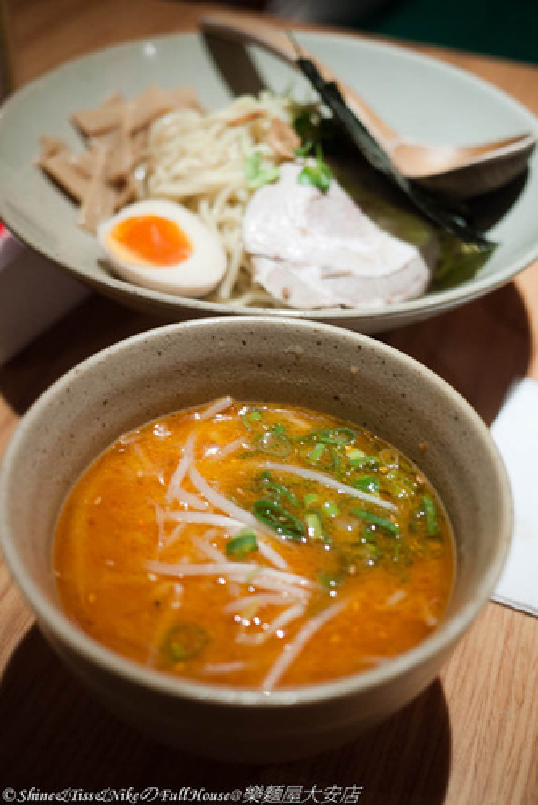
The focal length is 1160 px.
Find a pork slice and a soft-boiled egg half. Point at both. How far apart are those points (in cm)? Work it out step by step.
Pork slice: at (327, 248), depth ≈ 47.1 cm
Soft-boiled egg half: at (163, 248), depth ≈ 45.8 cm
Gap in the image plane ≈ 6.5 cm
Depth gap = 47.1 − 45.8 = 1.3 cm
Straight-line distance = √(gap in the image plane² + depth gap²) = √(6.5² + 1.3²) = 6.6 cm
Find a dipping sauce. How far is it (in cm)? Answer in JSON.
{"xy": [255, 546], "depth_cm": 33.4}
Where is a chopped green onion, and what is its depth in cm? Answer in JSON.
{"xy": [277, 519], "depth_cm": 34.4}
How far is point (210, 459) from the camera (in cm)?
36.0
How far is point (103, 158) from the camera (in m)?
0.51
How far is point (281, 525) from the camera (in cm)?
34.2
